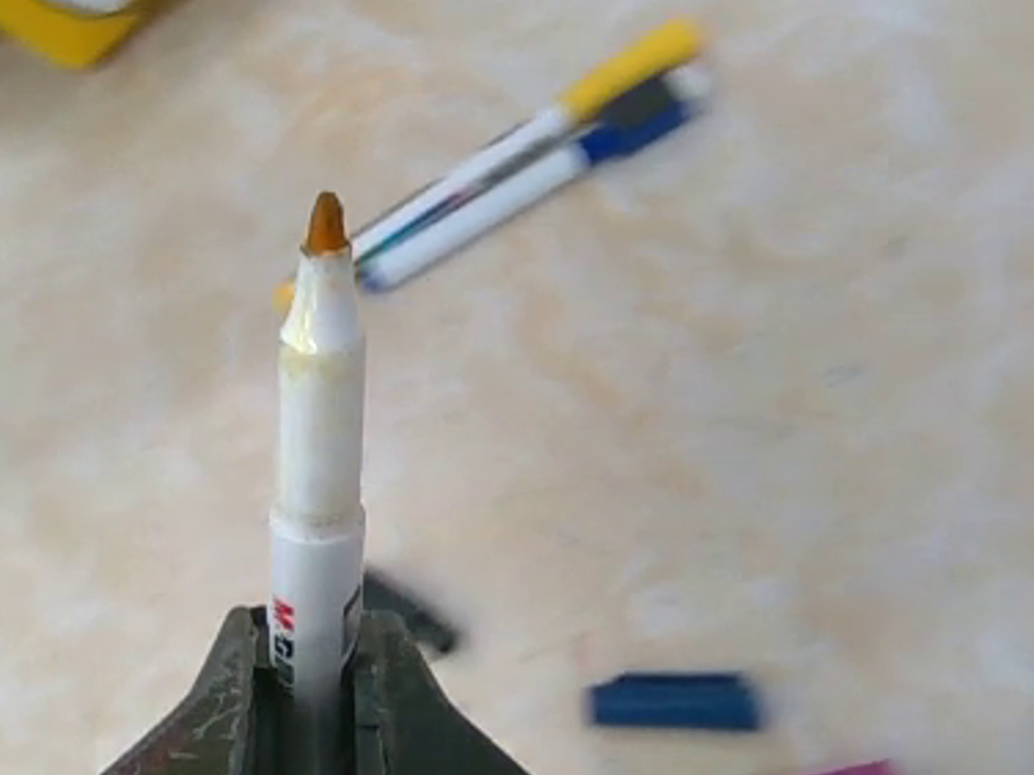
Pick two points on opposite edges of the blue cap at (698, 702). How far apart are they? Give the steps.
Real size: about 4.0 cm
Edges: (589, 702), (757, 702)
Size in the image = 757 - 589 = 168 px
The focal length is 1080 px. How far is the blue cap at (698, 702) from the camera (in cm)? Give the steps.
Distance = focal length * real size / size in the image = 1080 * 4.0 / 168 = 25.7 cm
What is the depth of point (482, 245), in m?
0.317
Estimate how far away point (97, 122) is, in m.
0.375
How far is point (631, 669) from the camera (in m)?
0.276
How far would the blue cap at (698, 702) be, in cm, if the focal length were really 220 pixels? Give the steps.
Distance = focal length * real size / size in the image = 220 * 4.0 / 168 = 5.2 cm
